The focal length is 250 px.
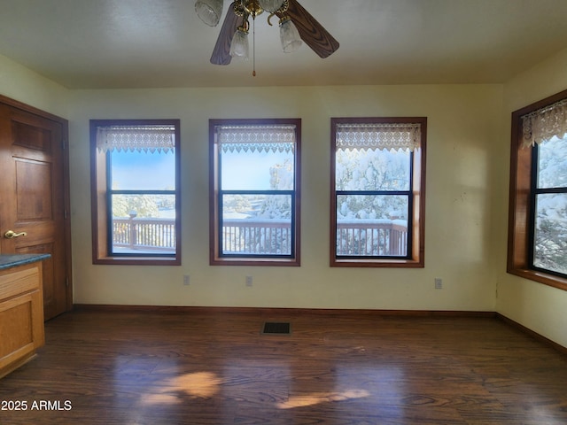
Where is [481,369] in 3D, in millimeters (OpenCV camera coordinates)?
(1492, 1185, 1885)

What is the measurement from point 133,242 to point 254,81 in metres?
2.35

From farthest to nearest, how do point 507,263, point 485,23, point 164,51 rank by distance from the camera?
1. point 507,263
2. point 164,51
3. point 485,23

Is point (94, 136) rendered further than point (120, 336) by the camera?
Yes

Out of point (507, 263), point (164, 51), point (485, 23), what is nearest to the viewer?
point (485, 23)

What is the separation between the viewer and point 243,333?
2.40 metres

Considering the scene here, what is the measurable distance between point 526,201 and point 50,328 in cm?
490

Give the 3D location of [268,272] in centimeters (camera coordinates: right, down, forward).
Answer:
(-17, 68, 283)

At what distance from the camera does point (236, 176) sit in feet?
9.65

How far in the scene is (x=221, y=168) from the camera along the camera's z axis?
9.64 ft

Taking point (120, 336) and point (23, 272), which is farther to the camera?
point (120, 336)

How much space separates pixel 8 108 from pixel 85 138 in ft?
2.15

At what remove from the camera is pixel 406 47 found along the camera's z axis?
2.05m

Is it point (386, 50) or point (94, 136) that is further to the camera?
point (94, 136)

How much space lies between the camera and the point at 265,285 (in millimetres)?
2836

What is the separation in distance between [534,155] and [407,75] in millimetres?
1472

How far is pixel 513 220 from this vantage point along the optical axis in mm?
2525

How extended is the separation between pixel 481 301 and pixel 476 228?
80 centimetres

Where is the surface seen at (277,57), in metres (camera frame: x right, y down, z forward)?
(-0.05, -1.36, 2.20)

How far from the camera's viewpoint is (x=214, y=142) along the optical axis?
2809 mm

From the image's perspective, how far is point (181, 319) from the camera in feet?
8.86

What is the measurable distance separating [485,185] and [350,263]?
167 cm

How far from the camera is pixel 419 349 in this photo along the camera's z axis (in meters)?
2.15
